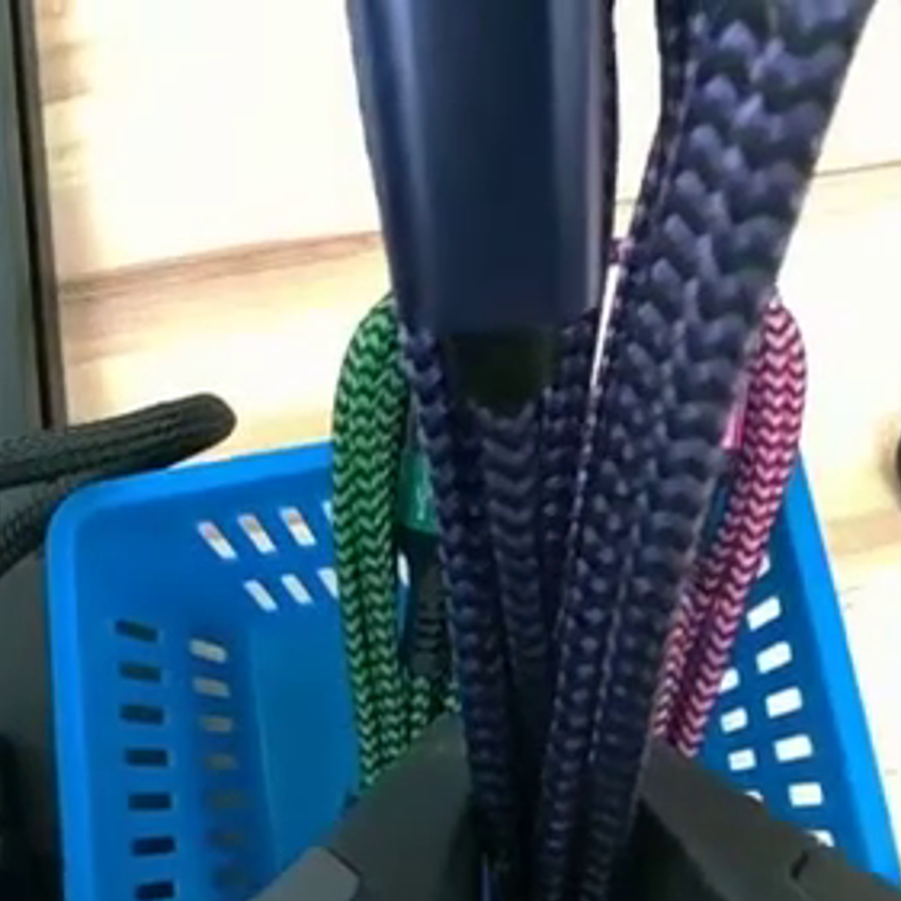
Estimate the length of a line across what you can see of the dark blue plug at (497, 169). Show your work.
Actual span: about 1.3 cm
Opposite edges: (373, 169), (610, 169)
Span in pixels = 610 - 373 = 237 px
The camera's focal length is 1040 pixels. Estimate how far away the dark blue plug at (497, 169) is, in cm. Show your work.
Distance = focal length * actual span / span in pixels = 1040 * 1.3 / 237 = 5.7 cm
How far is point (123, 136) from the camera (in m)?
0.248
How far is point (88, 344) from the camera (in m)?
0.239
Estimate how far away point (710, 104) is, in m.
0.051
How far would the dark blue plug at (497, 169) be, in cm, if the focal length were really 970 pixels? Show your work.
Distance = focal length * actual span / span in pixels = 970 * 1.3 / 237 = 5.3 cm
